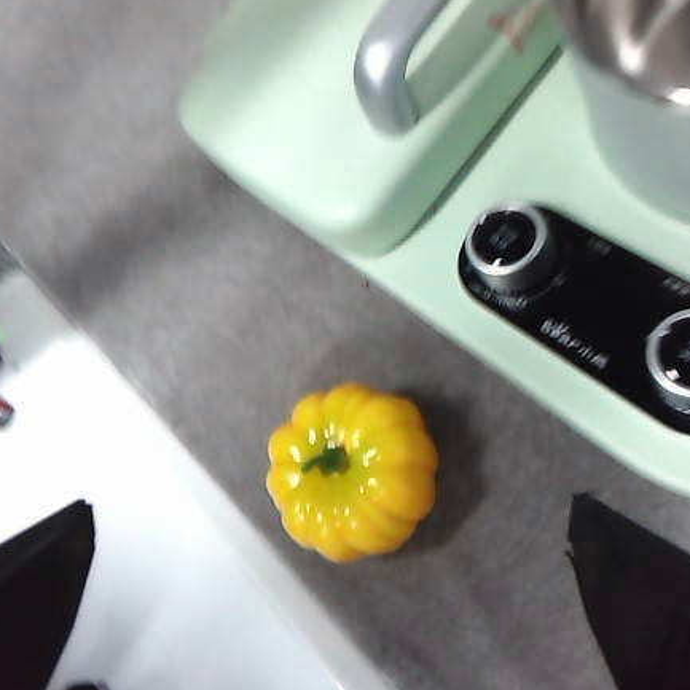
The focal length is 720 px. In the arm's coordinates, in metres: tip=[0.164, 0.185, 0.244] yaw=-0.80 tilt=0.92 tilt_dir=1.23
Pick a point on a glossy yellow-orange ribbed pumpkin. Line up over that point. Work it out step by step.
Glossy yellow-orange ribbed pumpkin: at (352, 472)
Spot straight below the gripper: (596, 613)
Error right in the image ≈ -0.085 m
Error up in the image ≈ 0.057 m
Image right, in the arm's axes = (cos(yaw), sin(yaw)) = (cos(-0.80), sin(-0.80)) = (0.697, -0.717)
Image up, in the arm's axes = (-sin(yaw), cos(yaw)) = (0.717, 0.697)
Move = error right * image right + error up * image up = -0.085 * (0.697, -0.717) + 0.057 * (0.717, 0.697) = (-0.018, 0.101) m
New position = tip + move = (0.164, 0.185) + (-0.018, 0.101) = (0.146, 0.286) m
Length of the move = sqrt((-0.018)^2 + 0.101^2) = 0.103 m
Lined up before moving (within 0.02 m)? 0.103 >= 0.02, so no
